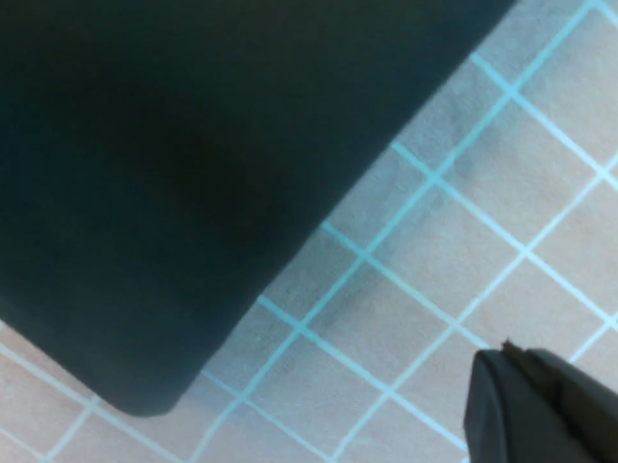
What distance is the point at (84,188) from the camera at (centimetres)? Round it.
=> It's roughly 19 centimetres from the lens.
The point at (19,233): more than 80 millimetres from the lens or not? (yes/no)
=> Yes.
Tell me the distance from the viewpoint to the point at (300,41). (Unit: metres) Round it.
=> Roughly 0.19 metres from the viewpoint.
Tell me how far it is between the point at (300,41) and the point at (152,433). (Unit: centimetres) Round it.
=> ~17 centimetres
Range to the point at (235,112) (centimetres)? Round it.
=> Depth: 19 centimetres.
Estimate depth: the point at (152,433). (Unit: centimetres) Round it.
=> Maybe 25 centimetres.
